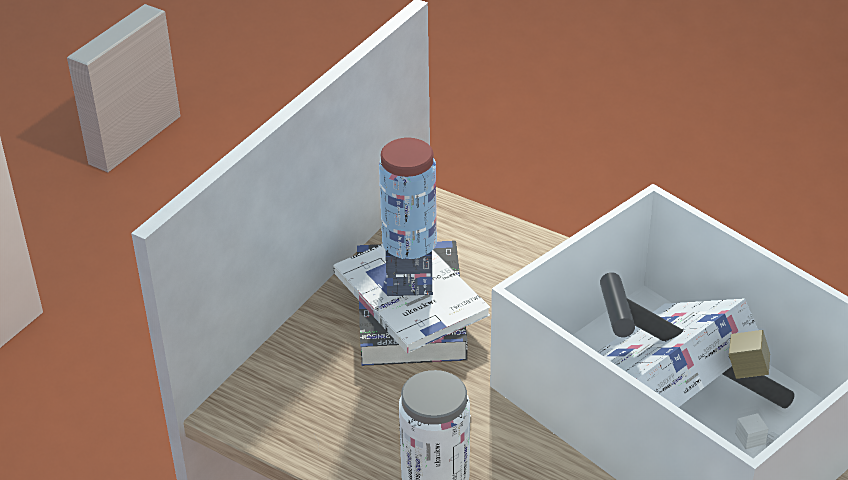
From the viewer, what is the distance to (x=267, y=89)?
12.856 feet

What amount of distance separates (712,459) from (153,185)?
222.2cm

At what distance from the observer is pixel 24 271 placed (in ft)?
10.384

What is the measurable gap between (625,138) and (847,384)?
81.78 inches

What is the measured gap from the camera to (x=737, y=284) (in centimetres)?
193.0

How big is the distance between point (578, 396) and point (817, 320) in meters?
0.319

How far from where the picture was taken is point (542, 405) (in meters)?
1.862

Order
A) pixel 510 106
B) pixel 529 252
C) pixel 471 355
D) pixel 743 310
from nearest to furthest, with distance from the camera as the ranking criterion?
pixel 743 310 < pixel 471 355 < pixel 529 252 < pixel 510 106

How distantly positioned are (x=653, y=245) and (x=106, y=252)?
5.720 ft

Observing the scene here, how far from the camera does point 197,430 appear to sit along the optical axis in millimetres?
1890

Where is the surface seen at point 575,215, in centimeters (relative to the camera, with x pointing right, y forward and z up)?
(35.4, 349.9, 5.7)

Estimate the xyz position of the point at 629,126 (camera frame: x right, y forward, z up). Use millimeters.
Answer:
(518, 3766, 286)

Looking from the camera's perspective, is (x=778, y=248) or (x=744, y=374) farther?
(x=778, y=248)

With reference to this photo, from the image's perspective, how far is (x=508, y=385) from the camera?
1901mm

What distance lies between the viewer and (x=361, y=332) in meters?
1.966

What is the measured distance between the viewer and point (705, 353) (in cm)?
180.8

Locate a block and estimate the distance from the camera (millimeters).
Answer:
(749, 354), 1780 millimeters

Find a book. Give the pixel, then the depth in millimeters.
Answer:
[412,311], 1973 millimeters

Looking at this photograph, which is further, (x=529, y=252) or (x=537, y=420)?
(x=529, y=252)
